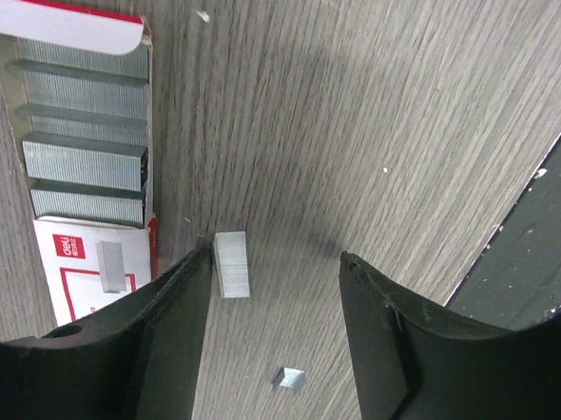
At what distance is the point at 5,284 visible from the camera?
6.01 inches

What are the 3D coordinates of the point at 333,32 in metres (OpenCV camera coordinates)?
(0.015, -0.052, 0.109)

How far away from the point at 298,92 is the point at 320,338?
0.401 ft

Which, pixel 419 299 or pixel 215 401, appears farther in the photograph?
pixel 215 401

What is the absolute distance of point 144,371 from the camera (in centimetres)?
7.6

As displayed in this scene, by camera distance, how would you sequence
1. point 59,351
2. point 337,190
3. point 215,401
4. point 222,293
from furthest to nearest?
point 215,401, point 222,293, point 337,190, point 59,351

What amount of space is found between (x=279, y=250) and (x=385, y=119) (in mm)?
65

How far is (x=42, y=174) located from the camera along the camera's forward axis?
11.8 centimetres

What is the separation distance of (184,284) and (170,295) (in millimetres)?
11

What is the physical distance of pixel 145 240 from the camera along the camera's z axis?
131 mm

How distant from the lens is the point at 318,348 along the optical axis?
0.620 feet

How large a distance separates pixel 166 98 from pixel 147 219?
0.139 ft

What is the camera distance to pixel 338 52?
0.112 meters

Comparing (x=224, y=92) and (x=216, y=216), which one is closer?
(x=224, y=92)

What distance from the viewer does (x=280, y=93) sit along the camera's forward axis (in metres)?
0.118

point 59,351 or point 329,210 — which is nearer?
point 59,351

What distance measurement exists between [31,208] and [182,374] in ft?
0.246

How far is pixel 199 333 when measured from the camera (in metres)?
0.127

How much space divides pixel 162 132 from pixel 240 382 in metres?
0.143

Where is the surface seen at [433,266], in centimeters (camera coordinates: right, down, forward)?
(6.7, 2.5, 16.3)

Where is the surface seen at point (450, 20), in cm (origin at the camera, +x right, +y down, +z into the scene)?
(5.0, -5.6, 11.0)

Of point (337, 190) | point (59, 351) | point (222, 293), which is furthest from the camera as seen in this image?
point (222, 293)

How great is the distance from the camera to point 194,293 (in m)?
0.120
